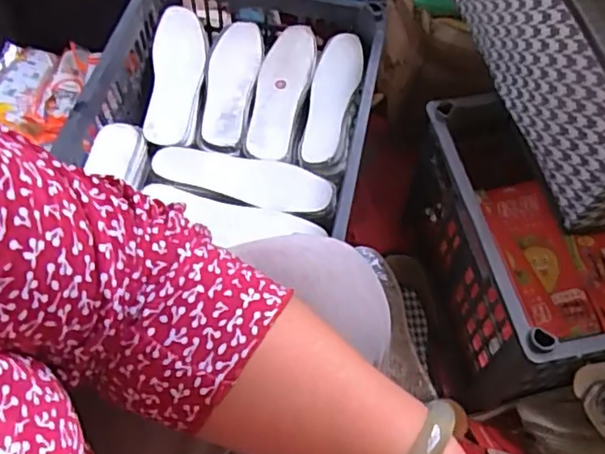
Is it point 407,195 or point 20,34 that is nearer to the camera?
point 407,195

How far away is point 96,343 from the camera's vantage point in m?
0.296

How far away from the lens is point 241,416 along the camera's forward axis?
11.89 inches

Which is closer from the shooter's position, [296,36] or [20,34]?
[296,36]

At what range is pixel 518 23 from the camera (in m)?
0.638

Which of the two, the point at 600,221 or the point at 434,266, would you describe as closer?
the point at 600,221

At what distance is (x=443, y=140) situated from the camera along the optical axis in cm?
69.9

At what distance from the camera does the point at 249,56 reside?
2.852ft

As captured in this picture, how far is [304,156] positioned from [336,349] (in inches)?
18.38

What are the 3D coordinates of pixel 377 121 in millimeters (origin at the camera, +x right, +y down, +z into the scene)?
(133, -187, 1048)

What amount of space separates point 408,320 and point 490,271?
200 mm

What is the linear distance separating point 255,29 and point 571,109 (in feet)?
1.556

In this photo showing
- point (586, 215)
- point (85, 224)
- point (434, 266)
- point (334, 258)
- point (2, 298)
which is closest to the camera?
point (2, 298)

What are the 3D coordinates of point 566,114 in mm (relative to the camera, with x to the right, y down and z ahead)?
(266, -113, 594)

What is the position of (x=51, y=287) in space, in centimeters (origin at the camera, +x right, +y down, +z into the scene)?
(-11.0, 2.7, 26.1)

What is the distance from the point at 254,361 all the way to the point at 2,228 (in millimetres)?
133

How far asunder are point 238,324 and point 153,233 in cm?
6.6

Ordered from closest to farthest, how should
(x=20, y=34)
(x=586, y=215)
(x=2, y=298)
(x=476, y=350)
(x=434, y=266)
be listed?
(x=2, y=298) → (x=586, y=215) → (x=476, y=350) → (x=434, y=266) → (x=20, y=34)

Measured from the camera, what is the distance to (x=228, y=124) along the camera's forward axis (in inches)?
30.81

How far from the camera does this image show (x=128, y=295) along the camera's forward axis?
304 millimetres

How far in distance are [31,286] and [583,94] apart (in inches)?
20.25

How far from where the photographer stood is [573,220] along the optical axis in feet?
2.118

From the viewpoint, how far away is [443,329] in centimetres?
82.5
